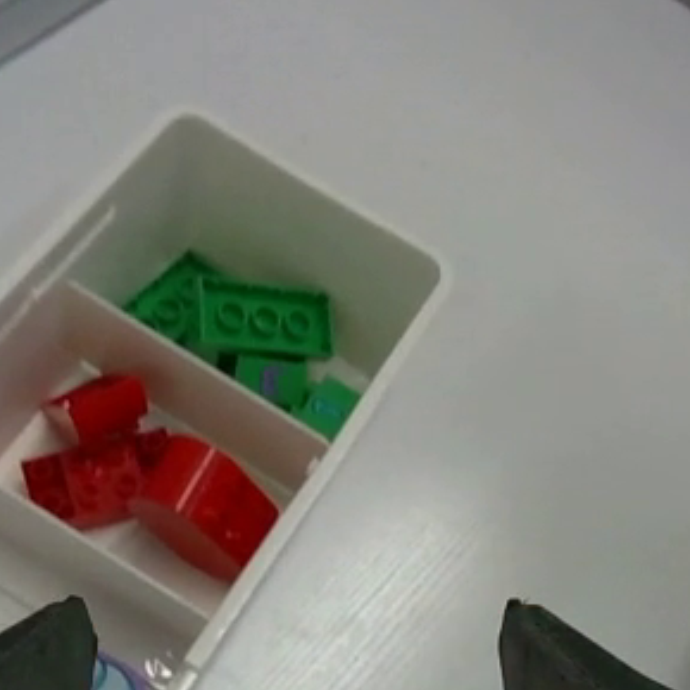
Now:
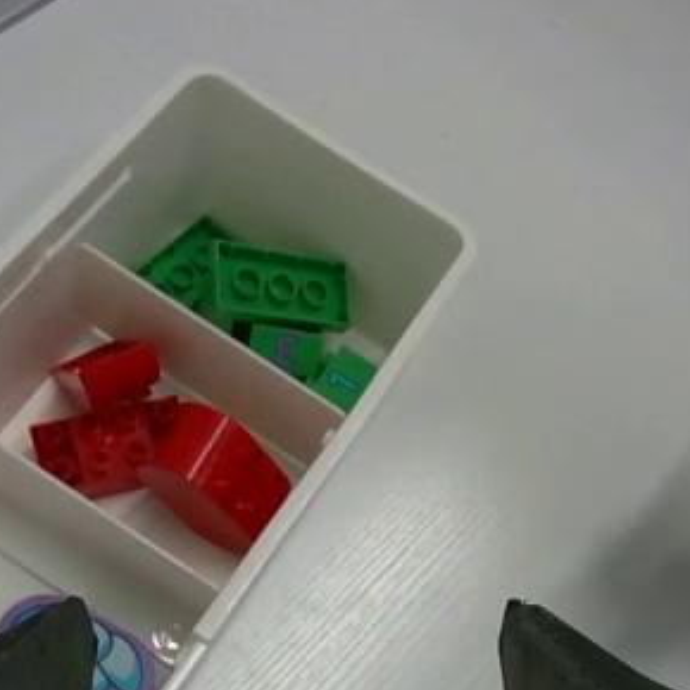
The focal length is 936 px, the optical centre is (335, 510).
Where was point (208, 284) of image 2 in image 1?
[193, 318]
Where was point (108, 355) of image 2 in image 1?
[96, 390]
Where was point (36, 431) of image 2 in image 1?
[27, 466]
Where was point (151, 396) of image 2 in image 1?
[139, 428]
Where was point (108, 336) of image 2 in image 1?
[96, 371]
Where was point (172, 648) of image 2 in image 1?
[165, 675]
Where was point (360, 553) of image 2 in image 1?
[348, 577]
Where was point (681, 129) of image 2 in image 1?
[654, 154]
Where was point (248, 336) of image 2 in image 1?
[234, 368]
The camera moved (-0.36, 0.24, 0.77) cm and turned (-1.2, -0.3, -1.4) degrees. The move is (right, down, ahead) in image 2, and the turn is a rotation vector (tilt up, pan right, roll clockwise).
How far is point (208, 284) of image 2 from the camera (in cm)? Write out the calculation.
Match in image 1: (193, 318)
Lens distortion: small
With the camera's turn undone = (193, 318) rotated by (1.2, 0.3, 1.4) degrees = (202, 294)
Shift in y = 294 - 284 = 10 px
Pixels from centre = 294 - 510 = -216 px
Depth = (focal length × move down - pixels from centre × move ahead) / shift = (936 × 0.24 - (-216) × 0.77) / 10 = (224.64 - (-166.32)) / 10 = 390.96 / 10 = 39.1 cm
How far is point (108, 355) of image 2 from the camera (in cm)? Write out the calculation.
Match in image 1: (96, 390)
Lens distortion: small
With the camera's turn undone = (96, 390) rotated by (1.2, 0.3, 1.4) degrees = (104, 364)
Shift in y = 364 - 355 = 9 px, too small to triangulate
Estimated depth ≈ 36.3 cm
